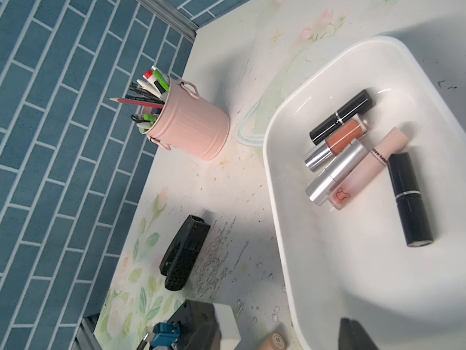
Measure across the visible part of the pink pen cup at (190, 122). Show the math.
True span: about 11.4 cm
Edges: (163, 107), (225, 141)
Apparent span = sqrt((225 - 163)^2 + (141 - 107)^2) = 71 px
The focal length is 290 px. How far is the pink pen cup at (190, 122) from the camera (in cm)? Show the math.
Distance from the camera = focal length * true span / apparent span = 290 * 11.4 / 71 = 46.6 cm
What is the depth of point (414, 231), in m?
0.229
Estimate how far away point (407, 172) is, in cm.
24.8
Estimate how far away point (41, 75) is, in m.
0.602
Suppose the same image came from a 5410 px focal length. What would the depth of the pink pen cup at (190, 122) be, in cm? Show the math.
Distance from the camera = focal length * true span / apparent span = 5410 * 11.4 / 71 = 868.6 cm
